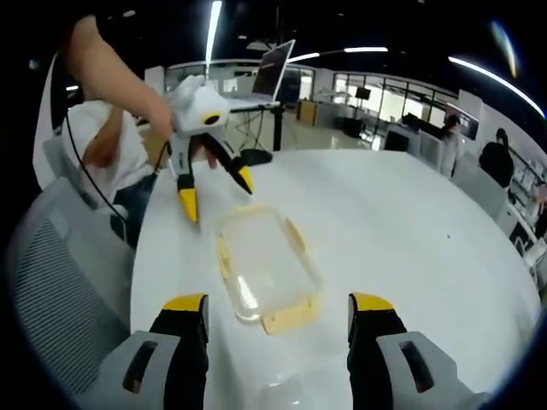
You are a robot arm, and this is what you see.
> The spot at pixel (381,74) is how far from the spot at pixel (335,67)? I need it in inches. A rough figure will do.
63 inches.
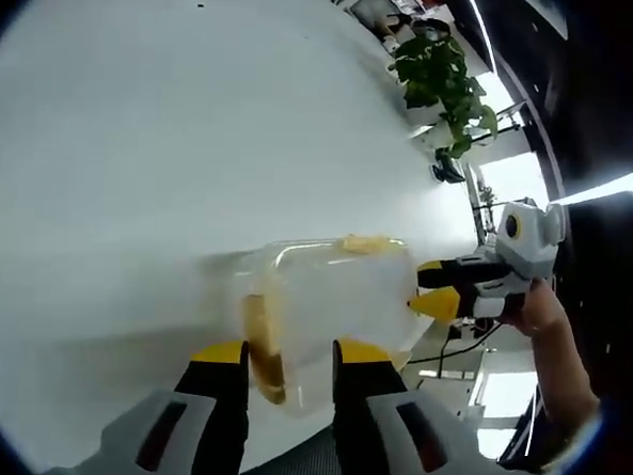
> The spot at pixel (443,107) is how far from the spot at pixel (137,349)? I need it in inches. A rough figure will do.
29 inches.
